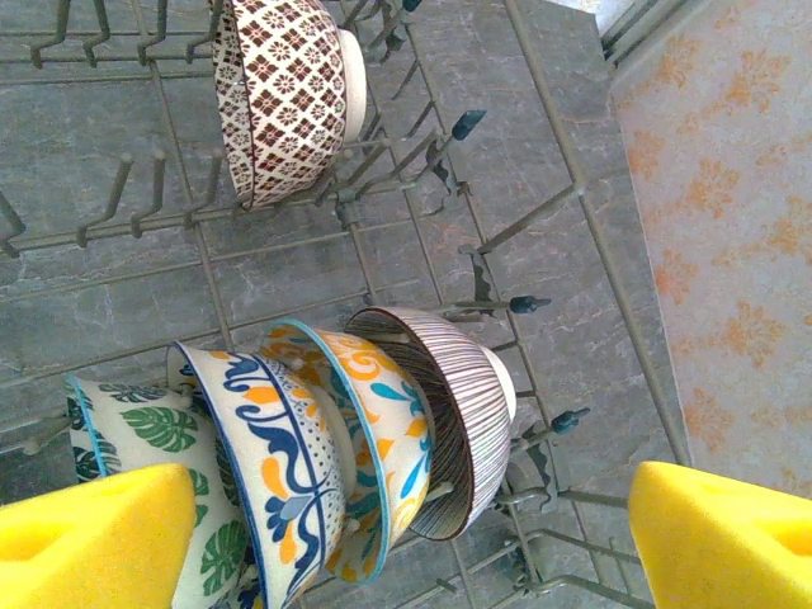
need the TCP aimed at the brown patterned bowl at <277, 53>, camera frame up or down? up
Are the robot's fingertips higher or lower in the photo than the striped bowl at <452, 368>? lower
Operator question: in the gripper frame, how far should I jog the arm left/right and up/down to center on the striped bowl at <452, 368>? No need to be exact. right 0.02 meters, down 0.04 meters
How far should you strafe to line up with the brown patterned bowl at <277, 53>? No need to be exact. left 0.05 meters
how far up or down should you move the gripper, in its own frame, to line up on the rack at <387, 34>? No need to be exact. up 0.09 meters
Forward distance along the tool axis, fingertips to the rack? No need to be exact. ~0.29 meters
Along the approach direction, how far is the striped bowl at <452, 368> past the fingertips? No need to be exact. ~0.10 meters
